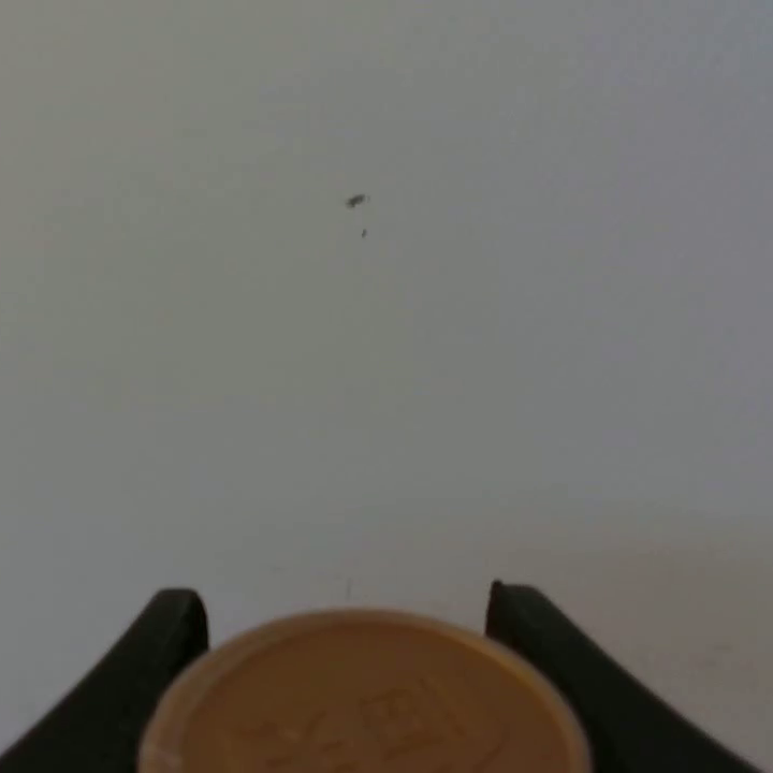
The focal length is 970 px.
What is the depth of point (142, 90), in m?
0.23
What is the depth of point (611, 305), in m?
0.23
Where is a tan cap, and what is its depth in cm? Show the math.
Location: (471, 720)
Edges: (168, 691), (556, 691)
Size in pixels = 556 - 168 = 388 px
Physical size ≈ 3.5 cm
Depth = focal length · physical size / size in pixels = 970 · 3.5 / 388 = 8.8 cm
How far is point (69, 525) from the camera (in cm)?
29.5
